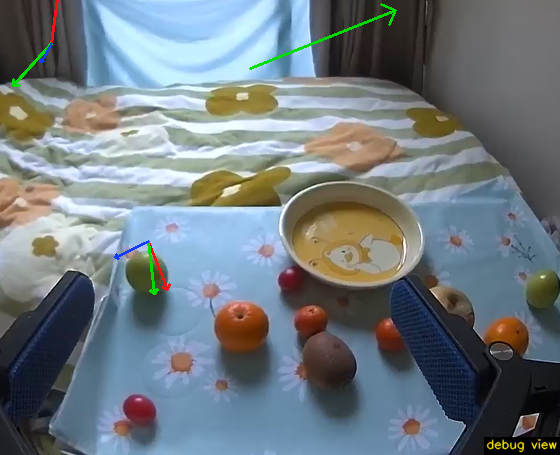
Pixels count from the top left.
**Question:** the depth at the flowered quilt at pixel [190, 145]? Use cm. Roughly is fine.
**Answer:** 102 cm

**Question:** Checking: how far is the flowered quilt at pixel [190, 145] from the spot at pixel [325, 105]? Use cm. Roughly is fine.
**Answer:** 51 cm

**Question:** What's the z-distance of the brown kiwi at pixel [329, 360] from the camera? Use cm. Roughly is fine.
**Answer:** 33 cm

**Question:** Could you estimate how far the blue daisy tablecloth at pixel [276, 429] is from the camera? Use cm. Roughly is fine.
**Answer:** 30 cm

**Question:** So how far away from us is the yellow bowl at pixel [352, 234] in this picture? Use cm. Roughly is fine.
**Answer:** 50 cm

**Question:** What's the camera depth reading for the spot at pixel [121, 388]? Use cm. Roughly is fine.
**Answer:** 32 cm

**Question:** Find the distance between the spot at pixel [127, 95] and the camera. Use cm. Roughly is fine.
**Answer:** 118 cm

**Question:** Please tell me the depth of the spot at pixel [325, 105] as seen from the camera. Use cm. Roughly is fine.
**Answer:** 120 cm

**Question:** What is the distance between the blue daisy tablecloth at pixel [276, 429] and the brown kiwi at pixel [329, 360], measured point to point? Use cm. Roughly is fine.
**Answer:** 9 cm

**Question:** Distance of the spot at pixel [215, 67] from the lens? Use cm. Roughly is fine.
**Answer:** 156 cm

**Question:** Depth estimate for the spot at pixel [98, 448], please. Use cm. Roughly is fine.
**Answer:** 26 cm

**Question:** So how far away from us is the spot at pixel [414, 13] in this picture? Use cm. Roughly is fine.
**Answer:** 133 cm

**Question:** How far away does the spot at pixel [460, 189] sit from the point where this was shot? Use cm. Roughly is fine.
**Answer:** 85 cm

